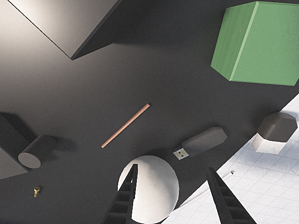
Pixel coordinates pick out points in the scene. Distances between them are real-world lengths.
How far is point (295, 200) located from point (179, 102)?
0.211 m

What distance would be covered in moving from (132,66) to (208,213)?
0.749 ft

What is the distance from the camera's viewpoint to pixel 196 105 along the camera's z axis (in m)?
0.128

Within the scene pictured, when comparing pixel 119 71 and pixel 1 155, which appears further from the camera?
pixel 1 155

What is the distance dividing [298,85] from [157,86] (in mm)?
109

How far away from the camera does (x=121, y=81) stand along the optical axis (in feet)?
0.396

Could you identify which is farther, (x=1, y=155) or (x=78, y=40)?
(x=1, y=155)

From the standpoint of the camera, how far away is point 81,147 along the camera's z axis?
16.0 cm

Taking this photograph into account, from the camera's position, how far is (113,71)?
11.7cm

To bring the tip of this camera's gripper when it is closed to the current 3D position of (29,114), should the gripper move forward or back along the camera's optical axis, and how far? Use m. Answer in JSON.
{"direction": "forward", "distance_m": 0.025}

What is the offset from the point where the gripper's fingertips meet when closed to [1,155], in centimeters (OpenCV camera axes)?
(-15.5, -0.4, 2.4)

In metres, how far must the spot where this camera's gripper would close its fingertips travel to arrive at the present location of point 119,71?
0.086

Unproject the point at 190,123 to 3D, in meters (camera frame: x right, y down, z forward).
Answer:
(0.037, 0.010, 0.138)

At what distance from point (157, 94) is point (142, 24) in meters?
0.051

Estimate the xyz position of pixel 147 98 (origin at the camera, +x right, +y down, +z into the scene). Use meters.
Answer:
(-0.001, -0.011, 0.127)

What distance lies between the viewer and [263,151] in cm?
13.2

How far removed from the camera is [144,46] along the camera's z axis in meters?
0.107

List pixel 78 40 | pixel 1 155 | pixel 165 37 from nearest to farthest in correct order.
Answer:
pixel 78 40 → pixel 165 37 → pixel 1 155

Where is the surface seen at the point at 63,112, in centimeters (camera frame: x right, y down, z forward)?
(-7.9, 0.1, 13.8)

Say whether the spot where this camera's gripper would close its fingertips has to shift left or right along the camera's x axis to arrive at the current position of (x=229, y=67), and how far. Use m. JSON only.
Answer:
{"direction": "right", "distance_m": 0.026}

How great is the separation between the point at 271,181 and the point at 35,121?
0.863 ft

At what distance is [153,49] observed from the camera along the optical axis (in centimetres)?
10.7

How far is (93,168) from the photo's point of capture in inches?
6.92

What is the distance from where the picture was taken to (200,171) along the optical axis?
170 mm

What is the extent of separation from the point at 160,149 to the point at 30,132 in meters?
0.133

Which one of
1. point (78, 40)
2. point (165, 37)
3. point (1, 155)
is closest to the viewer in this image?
point (78, 40)

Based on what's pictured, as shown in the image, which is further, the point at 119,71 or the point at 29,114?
the point at 29,114
